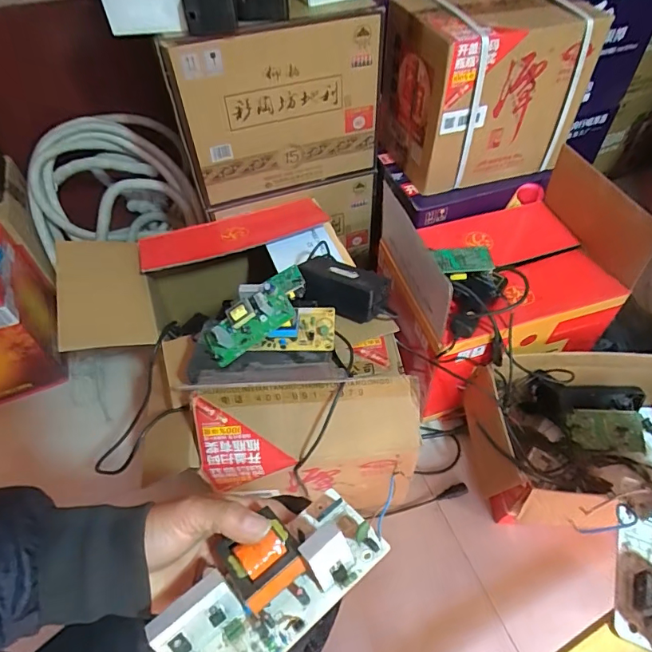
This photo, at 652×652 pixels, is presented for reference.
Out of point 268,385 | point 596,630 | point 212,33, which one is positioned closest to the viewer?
point 596,630

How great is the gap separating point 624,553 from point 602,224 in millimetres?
717

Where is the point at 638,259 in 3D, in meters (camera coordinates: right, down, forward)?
(0.535, -0.113, 0.781)

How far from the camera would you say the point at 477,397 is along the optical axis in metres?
0.82

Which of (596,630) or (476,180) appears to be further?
(476,180)

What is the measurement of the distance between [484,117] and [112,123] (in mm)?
840

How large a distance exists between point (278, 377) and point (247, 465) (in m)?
0.15

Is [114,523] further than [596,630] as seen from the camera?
Yes

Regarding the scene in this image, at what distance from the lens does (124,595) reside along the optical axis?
34.5 cm

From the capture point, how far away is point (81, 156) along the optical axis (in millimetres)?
1088

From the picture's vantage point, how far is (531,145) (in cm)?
92.1

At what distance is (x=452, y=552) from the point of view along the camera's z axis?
2.715 ft

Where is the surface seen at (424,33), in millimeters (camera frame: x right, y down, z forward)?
(167, -499, 783)

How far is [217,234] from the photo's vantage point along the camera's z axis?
94.4cm

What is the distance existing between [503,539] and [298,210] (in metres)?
0.78

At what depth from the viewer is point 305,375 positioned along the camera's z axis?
58.4cm

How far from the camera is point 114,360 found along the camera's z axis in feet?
3.54

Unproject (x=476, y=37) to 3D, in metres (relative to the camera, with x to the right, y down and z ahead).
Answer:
(0.240, -0.458, 0.729)

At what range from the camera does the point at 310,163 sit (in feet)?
3.20

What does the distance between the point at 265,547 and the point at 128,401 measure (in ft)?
2.58

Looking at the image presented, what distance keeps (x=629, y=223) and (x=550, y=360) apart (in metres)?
0.28

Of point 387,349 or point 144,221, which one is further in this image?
point 144,221

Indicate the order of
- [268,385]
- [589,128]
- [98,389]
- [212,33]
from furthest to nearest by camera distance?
[589,128]
[98,389]
[212,33]
[268,385]
